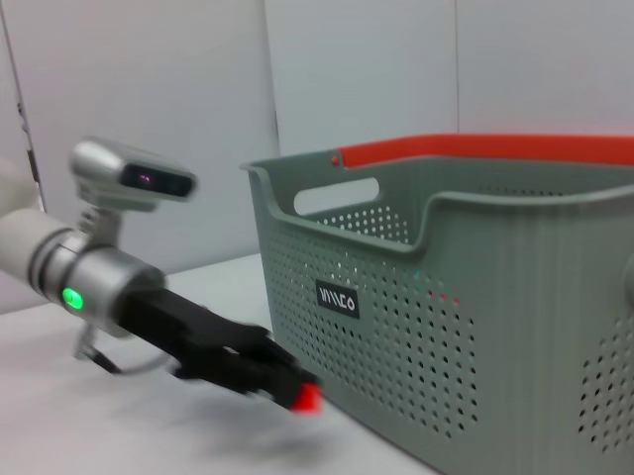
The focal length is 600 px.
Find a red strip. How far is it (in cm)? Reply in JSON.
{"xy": [496, 149], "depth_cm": 61.7}
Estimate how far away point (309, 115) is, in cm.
91.6
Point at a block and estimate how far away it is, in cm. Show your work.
Location: (306, 397)
Edges: (305, 383), (305, 413)
Span in pixels = 413 - 383 = 30 px
Physical span ≈ 2.1 cm
Depth = focal length · physical span / span in pixels = 600 · 2.1 / 30 = 42.0 cm
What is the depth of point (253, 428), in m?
0.50
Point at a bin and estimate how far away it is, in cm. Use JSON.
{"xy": [496, 296], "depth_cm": 32.9}
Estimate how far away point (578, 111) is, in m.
0.56
